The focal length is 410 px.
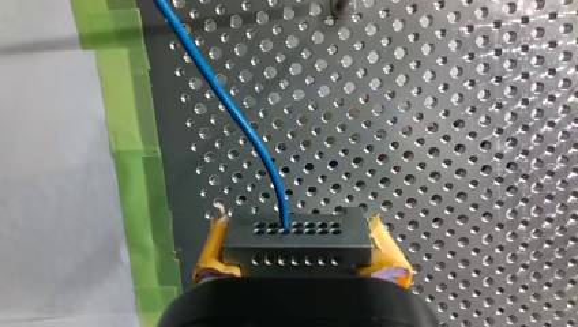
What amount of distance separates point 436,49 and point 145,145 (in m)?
0.242

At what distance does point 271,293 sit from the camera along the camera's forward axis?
79 millimetres

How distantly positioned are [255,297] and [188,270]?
30.6 centimetres

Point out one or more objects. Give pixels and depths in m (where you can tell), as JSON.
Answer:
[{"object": "blue cable", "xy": [232, 108]}, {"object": "dark connector", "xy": [297, 239], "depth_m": 0.115}]

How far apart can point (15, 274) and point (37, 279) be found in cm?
2.3

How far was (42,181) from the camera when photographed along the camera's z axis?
0.356m

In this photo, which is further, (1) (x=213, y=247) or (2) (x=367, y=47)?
(2) (x=367, y=47)

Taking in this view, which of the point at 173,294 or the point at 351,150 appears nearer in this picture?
the point at 351,150

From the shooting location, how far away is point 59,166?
351mm

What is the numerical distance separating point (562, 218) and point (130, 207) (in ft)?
1.188

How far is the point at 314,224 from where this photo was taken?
122mm

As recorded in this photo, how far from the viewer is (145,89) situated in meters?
0.327

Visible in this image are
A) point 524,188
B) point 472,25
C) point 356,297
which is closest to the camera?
point 356,297

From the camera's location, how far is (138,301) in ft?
1.234

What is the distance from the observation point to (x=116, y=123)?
335 millimetres

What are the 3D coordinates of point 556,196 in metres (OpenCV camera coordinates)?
(0.217, 0.018, 0.335)

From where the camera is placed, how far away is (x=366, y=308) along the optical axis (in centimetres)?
7.5

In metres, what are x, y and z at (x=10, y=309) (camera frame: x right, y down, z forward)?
(-0.272, 0.131, 0.398)
